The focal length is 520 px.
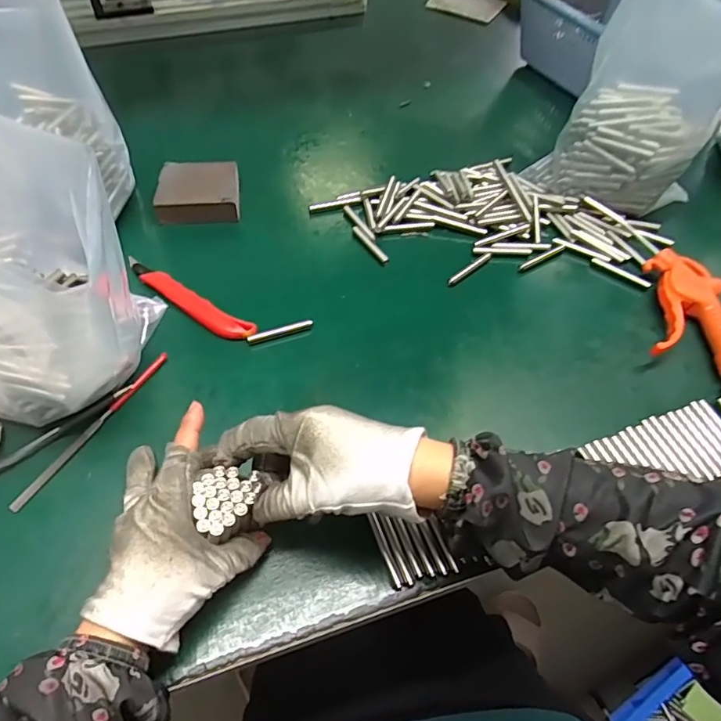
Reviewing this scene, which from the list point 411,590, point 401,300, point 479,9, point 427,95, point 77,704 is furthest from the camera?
point 479,9

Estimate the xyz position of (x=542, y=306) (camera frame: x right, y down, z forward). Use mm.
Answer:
(172, -49, 497)

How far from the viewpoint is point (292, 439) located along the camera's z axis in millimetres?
292

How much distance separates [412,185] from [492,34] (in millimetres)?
437

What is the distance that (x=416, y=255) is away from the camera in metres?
0.529

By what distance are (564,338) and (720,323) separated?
130 millimetres

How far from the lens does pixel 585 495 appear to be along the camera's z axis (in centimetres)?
25.6

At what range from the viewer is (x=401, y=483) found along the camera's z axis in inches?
10.62

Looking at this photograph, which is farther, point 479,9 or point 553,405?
point 479,9

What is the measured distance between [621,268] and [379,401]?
29.4 cm

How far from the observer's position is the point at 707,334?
0.469m

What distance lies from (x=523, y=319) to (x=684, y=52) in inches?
11.85

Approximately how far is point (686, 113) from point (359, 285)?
37.4 cm

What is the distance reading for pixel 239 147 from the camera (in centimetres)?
65.4

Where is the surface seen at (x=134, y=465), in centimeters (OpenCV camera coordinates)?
(-16.4, 7.7, 36.3)

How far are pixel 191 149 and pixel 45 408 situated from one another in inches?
16.09

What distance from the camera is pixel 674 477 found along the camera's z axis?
0.262 meters

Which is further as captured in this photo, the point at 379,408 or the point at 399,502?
the point at 379,408

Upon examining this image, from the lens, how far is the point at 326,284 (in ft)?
1.684

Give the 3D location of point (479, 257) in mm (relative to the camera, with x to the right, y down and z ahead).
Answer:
(118, -100, 527)

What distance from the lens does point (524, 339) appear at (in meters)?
0.471

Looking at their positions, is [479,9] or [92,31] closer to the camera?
[92,31]

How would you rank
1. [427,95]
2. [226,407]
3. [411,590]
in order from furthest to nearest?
1. [427,95]
2. [226,407]
3. [411,590]
